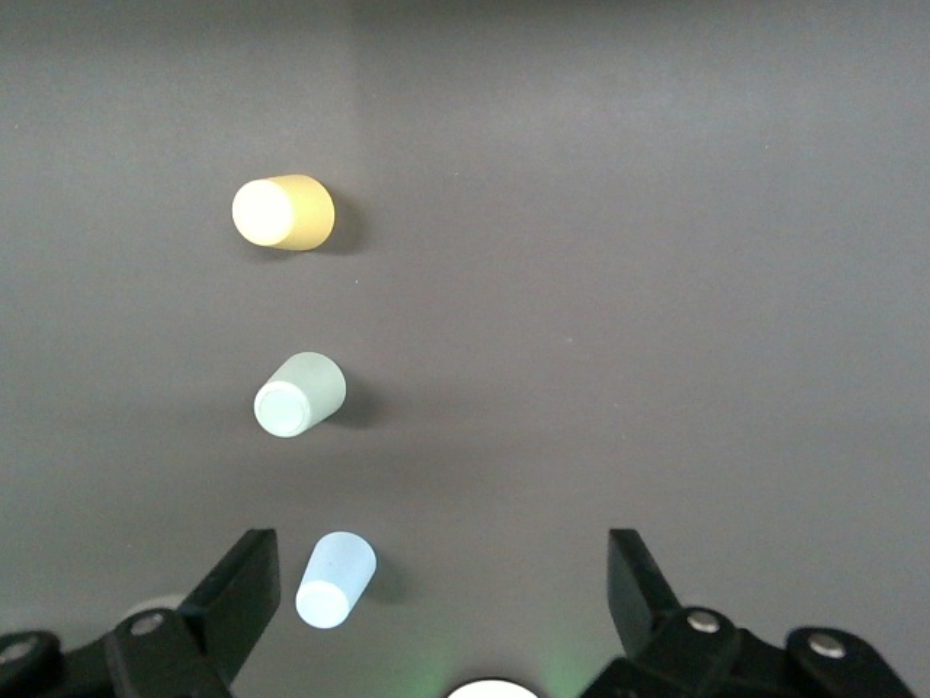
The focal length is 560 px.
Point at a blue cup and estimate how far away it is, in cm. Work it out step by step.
Location: (336, 579)
Endpoints: (312, 625), (357, 535)
Span in pixels = √((357 − 312)² + (625 − 535)²) = 101 px
Physical span ≈ 10.5 cm
Distance from the camera = focal length × physical span / span in pixels = 560 × 10.5 / 101 = 58.2 cm
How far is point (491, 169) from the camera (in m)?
0.552
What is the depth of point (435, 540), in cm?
65.3
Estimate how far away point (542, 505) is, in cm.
63.4
